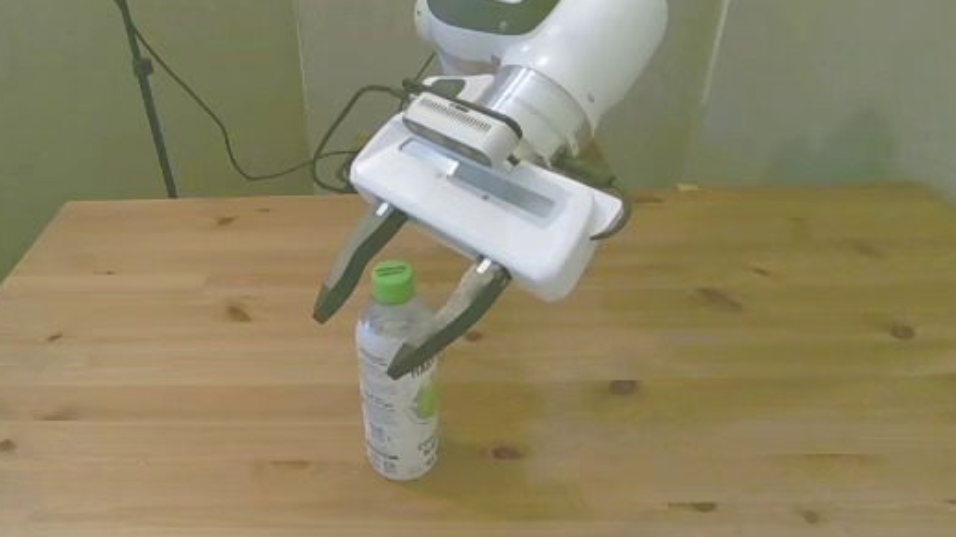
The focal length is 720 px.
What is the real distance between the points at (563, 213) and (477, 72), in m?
0.171
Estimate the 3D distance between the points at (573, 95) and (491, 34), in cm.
7.8
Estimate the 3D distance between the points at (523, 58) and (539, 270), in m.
0.164
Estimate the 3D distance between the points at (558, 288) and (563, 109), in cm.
12.7
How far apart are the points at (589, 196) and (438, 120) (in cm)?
13.3
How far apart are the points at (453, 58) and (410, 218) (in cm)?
13.6
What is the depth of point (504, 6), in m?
0.517
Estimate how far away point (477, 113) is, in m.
0.505
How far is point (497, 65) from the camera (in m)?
0.538
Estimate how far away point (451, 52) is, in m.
0.569
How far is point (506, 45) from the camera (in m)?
0.528
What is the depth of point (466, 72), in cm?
58.4
